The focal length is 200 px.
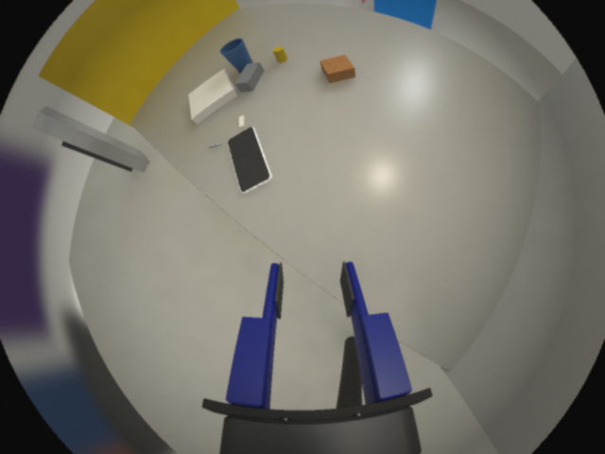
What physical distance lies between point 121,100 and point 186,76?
1.232 feet

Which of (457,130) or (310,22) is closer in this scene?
(457,130)

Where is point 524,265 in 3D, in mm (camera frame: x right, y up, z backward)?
(449, -78, -219)

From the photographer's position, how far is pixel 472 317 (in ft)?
0.868

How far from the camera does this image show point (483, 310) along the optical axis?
259 millimetres

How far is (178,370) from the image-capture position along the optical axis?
128.4 centimetres

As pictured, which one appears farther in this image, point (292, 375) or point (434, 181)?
point (292, 375)

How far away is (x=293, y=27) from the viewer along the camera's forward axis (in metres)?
0.456

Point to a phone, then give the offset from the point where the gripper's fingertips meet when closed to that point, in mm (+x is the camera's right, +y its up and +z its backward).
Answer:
(249,160), offset (-123, 181, -237)

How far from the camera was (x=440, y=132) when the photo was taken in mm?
319

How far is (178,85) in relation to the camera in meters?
0.556

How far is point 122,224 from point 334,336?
2462 millimetres

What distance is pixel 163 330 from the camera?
135.8cm

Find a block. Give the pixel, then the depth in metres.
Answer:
(250, 77), 0.405 metres

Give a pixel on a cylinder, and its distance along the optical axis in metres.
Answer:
(280, 54), 0.403 metres

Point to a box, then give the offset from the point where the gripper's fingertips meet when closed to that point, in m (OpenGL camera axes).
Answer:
[337, 68], offset (0.073, 0.402, -0.189)

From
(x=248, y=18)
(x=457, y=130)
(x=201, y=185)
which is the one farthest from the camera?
(x=248, y=18)

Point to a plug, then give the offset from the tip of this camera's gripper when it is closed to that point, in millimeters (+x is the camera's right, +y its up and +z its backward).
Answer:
(241, 121), offset (-157, 296, -261)

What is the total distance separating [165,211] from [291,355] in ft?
4.955

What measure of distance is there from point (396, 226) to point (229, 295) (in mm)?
1198

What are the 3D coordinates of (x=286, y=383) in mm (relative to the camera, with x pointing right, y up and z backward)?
(-105, -1050, -1058)

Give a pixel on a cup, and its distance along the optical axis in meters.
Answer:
(237,54), 0.381 meters

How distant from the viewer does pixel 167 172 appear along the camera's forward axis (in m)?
1.518
